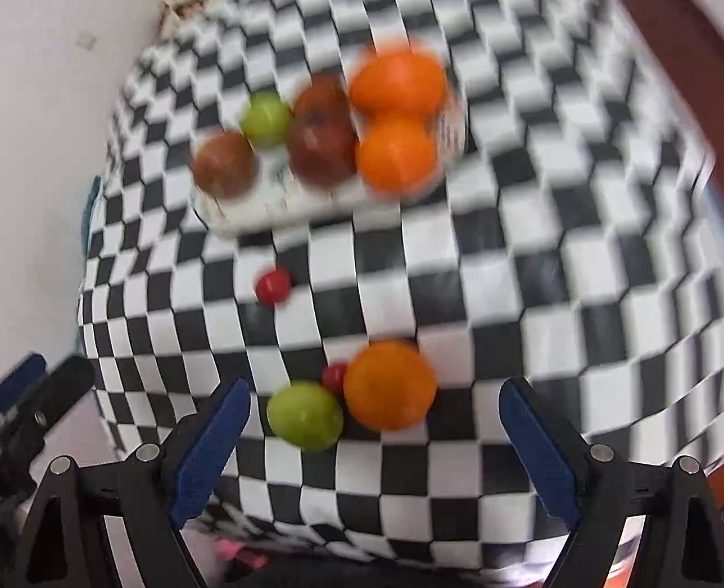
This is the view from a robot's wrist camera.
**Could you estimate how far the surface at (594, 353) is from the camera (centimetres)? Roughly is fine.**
The surface at (594, 353) sits about 18 centimetres away.

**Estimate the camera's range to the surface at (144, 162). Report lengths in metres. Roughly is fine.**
Estimated at 0.35 metres.

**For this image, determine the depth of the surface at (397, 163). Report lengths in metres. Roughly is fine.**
It's about 0.23 metres away.

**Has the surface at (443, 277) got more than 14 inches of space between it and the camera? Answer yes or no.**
No.

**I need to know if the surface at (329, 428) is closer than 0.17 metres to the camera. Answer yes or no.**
No.

